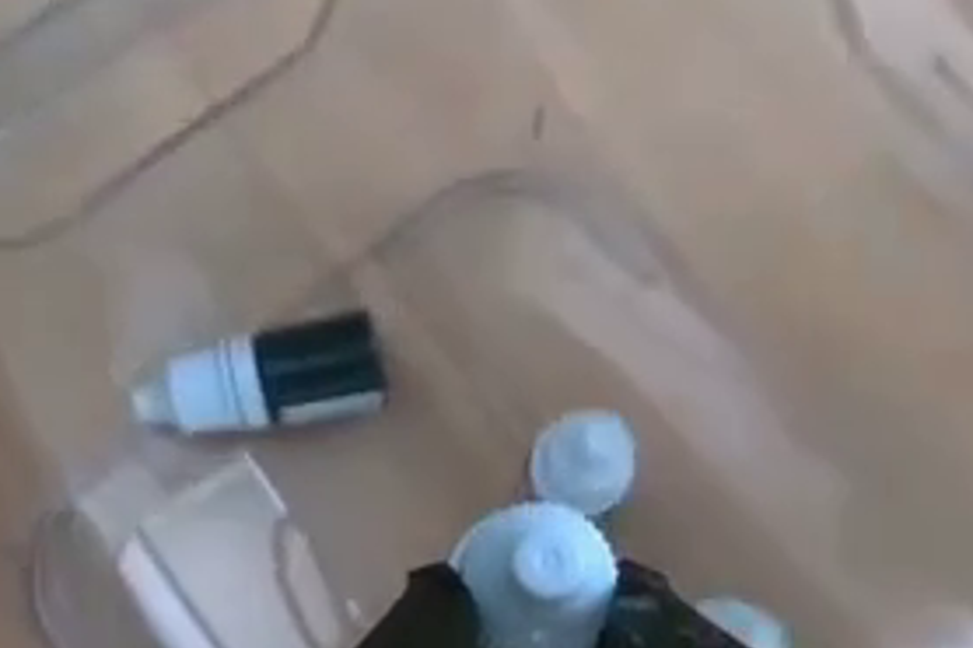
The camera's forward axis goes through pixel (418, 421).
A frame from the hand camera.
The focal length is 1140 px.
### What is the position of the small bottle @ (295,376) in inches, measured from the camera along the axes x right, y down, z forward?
(-1.1, -0.3, 8.6)

